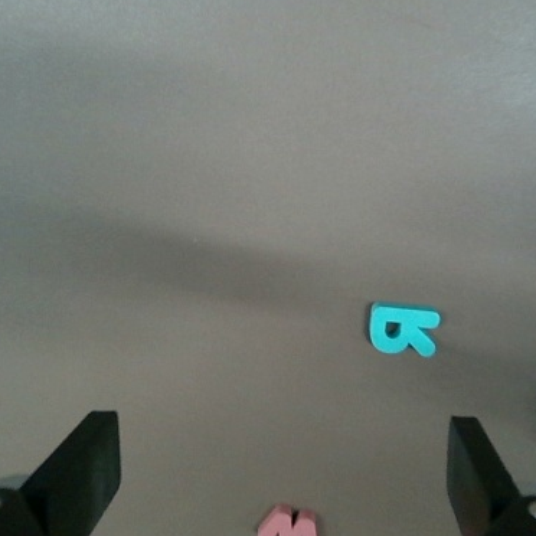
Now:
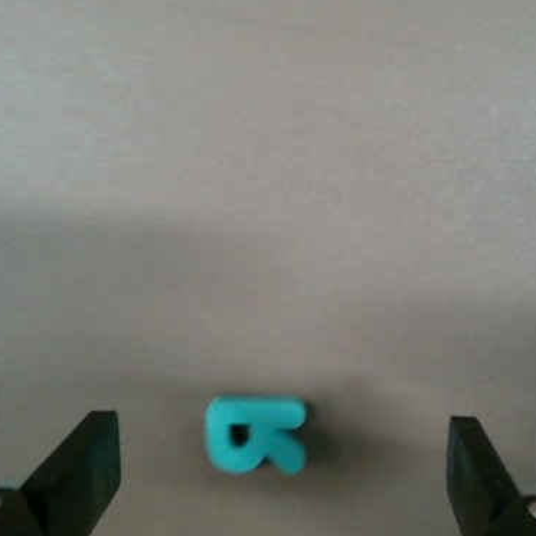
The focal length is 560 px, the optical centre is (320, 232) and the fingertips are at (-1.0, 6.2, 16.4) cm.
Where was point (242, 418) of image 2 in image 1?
[396, 318]
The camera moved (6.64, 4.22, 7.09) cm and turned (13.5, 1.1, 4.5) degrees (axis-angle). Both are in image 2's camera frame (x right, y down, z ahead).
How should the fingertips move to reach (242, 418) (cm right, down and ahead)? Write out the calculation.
In image 1: (396, 318)
Lens distortion: small
With the camera's turn undone = (396, 318) rotated by (-13.5, -1.1, -4.5) degrees = (402, 454)
Disparity in x = 402 − 242 = 160 px
Pixels from centre = 402 − 320 = 82 px
Depth = (focal length × move right − pixels from centre × move ahead) ÷ disparity = (560 × 6.64 − 82 × 7.09) ÷ 160 = (3718.4 − 581.38) ÷ 160 = 3137.02 ÷ 160 = 19.6 cm
Right of the camera = (x − centre x) × depth ÷ focal length = (242 − 320) × 19.6 ÷ 560 = -2.7 cm
Down from the camera = (y − centre y) × depth ÷ focal length = (418 − 232) × 19.6 ÷ 560 = 6.5 cm
Offset = (right, down, depth) − fingertips = (-2.7, 6.5, 19.6) − (-1.0, 6.2, 16.4) = (-1.7, 0.3, 3.2) cm
Would the fingertips close on that exact spot? no
